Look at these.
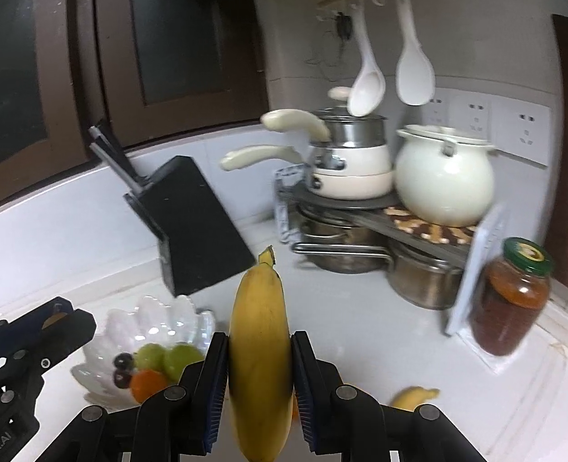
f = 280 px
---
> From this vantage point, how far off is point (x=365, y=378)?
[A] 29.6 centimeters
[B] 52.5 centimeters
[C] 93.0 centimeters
[A]
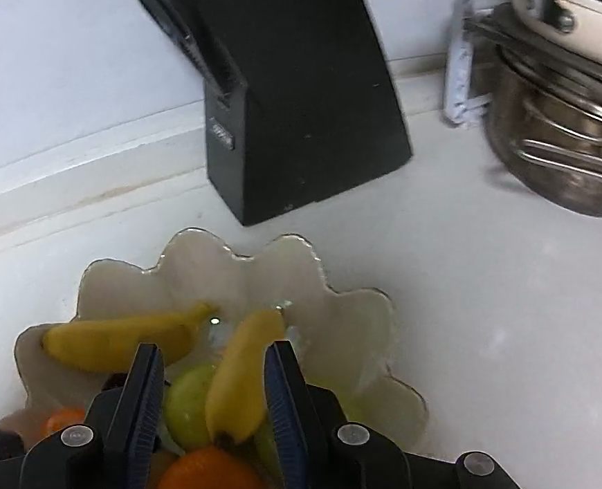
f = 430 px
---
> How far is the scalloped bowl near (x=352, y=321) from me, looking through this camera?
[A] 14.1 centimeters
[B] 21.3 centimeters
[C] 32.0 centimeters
[B]
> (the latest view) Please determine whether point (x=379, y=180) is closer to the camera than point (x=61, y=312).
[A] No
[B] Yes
[A]
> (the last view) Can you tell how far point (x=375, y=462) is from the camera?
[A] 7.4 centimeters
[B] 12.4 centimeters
[A]
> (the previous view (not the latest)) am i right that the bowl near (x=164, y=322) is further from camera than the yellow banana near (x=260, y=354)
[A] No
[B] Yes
[B]
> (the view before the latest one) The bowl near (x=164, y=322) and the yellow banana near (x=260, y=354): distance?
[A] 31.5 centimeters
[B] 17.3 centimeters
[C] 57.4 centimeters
[A]
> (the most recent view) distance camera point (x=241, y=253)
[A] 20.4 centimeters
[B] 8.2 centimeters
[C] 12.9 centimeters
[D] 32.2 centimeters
[D]
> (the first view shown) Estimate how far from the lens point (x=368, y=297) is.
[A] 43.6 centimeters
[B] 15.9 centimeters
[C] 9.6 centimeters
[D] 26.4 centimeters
[A]
